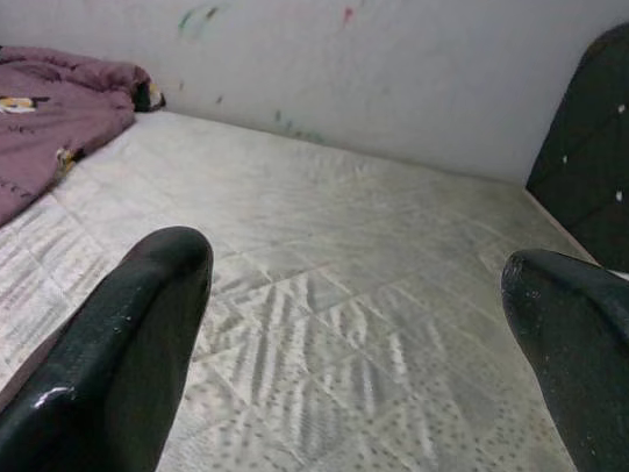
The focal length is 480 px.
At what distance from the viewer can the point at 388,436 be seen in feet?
1.90

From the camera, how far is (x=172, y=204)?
97.1 cm

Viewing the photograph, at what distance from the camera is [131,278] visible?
0.08 metres

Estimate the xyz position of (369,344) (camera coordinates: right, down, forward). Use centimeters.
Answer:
(8.3, 16.5, 71.7)

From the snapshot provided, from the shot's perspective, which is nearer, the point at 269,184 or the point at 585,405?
the point at 585,405

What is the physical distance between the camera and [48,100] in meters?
1.24

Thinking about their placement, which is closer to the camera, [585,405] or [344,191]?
[585,405]

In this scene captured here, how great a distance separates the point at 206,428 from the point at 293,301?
0.27 m

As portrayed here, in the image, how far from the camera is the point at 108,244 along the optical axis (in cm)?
80.8

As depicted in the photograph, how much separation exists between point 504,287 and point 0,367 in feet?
2.05

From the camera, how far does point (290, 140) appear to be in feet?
4.87

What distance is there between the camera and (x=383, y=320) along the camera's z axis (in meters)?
0.78

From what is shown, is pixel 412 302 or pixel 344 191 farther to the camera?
pixel 344 191

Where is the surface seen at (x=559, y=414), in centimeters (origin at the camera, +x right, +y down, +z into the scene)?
(4.3, 3.2, 8.2)

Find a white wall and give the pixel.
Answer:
[362,34]

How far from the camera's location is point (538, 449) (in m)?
0.61

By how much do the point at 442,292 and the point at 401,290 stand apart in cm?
8.5

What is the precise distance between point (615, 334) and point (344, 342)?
66.1cm
